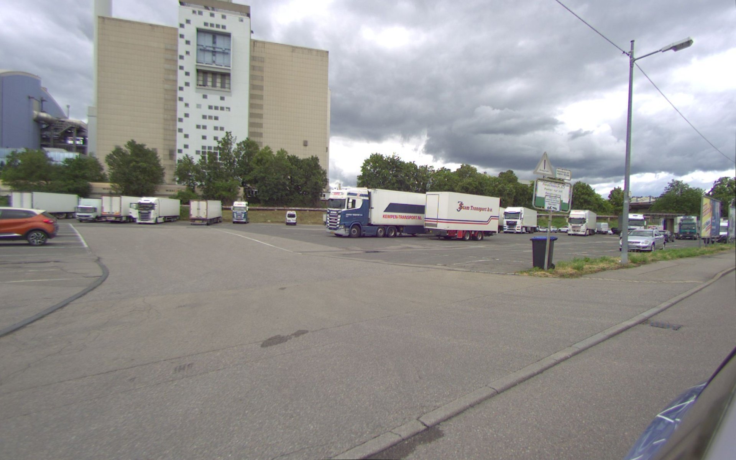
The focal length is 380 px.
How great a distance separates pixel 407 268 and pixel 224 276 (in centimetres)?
491

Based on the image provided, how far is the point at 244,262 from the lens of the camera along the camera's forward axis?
1216 centimetres

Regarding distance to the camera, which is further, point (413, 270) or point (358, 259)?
point (358, 259)

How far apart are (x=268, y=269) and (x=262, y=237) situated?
15.2 meters

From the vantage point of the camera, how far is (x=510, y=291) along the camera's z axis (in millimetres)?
8269

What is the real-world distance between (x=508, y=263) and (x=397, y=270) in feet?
16.4

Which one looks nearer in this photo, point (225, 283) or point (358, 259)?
point (225, 283)

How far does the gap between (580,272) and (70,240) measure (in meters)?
21.7

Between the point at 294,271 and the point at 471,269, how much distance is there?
17.2ft

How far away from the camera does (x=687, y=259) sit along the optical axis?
1561cm

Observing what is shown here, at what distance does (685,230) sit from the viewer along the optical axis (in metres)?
65.0

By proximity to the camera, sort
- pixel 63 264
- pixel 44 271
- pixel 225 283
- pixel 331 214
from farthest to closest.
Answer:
pixel 331 214 > pixel 63 264 > pixel 44 271 > pixel 225 283

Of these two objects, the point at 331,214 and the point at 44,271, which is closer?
the point at 44,271

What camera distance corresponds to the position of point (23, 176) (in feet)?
233

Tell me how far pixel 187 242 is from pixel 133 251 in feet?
14.3

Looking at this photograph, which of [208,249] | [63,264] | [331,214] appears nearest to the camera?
[63,264]

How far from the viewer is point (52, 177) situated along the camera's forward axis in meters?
71.9

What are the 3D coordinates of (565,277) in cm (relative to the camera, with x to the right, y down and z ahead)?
(553, 137, 1039)

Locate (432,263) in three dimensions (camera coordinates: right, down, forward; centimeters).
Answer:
(230, 121, 1264)

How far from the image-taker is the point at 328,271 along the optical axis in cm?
992

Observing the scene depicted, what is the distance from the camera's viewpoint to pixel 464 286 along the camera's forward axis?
843cm

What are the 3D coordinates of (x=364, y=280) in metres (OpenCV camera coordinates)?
(0.03, 1.21, 8.78)

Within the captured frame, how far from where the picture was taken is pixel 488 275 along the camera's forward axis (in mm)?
10086
